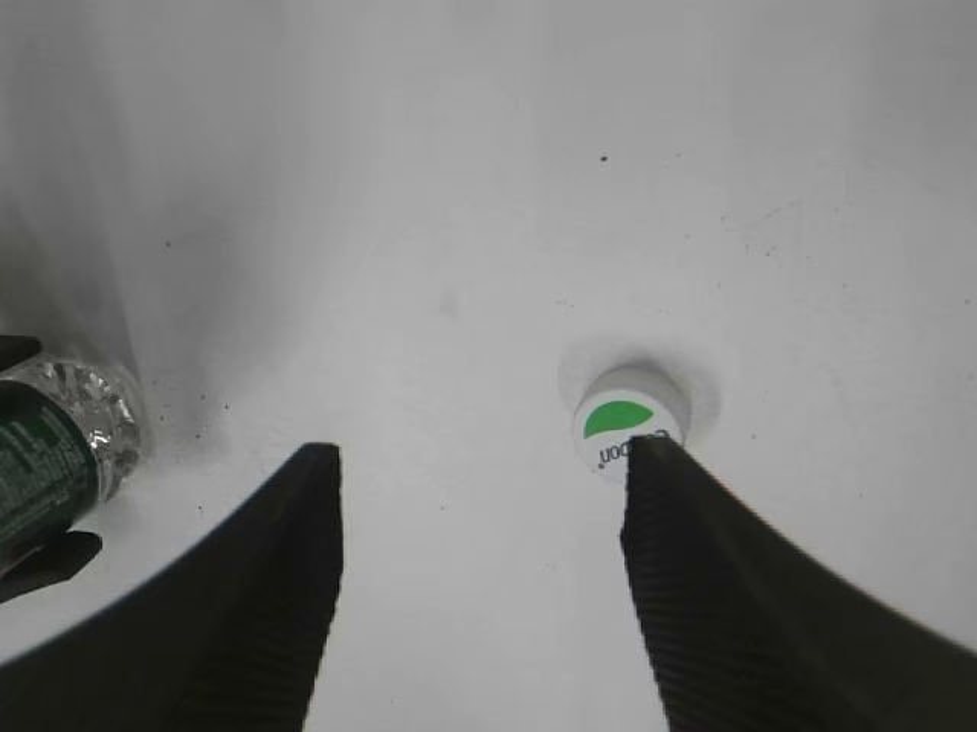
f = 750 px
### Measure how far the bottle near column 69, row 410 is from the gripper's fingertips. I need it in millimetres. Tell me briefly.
209 mm.

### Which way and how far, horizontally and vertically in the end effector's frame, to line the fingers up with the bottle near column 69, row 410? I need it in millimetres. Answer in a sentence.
It's 145 mm left and 61 mm down.

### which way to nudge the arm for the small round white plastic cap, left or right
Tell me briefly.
Right.

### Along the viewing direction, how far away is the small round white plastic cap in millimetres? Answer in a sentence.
That's 194 mm.

